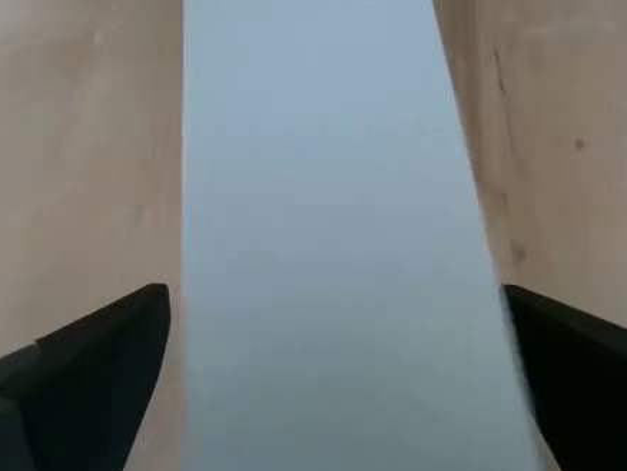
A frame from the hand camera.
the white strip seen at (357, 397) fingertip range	2.5 centimetres
